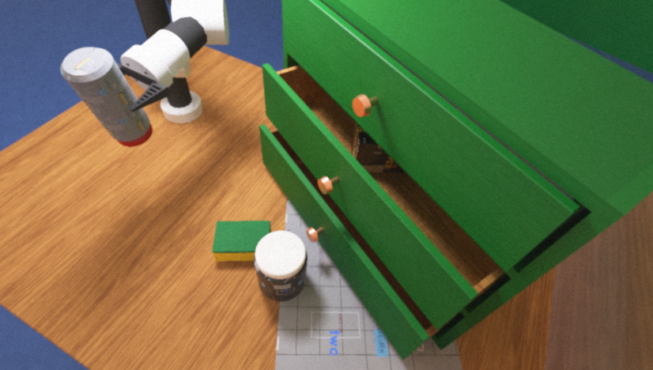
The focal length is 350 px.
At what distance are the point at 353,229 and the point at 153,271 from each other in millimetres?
379

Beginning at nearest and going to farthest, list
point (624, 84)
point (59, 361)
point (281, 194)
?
point (624, 84)
point (281, 194)
point (59, 361)

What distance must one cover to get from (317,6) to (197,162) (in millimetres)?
475

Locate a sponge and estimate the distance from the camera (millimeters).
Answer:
(239, 239), 643 millimeters

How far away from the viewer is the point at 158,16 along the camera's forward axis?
69.2 cm

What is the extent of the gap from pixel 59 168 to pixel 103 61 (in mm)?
453

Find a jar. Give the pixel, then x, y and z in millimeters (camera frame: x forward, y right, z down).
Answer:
(281, 266), at (541, -70, 126)

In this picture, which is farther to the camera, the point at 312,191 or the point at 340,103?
the point at 312,191

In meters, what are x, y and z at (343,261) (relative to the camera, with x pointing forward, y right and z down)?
(0.603, 0.029, 0.132)

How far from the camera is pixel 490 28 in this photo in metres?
0.428

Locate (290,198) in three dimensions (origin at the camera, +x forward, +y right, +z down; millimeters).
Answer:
(716, -74, 27)

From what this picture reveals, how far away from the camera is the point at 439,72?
1.183ft

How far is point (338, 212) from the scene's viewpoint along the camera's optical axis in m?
0.719

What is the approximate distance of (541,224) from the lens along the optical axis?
0.311 m

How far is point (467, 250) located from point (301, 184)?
0.294 meters

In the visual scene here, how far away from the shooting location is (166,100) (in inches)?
34.27

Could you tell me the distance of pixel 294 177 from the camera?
643mm

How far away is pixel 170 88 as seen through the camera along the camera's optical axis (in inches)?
31.94

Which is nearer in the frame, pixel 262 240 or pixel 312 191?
pixel 262 240
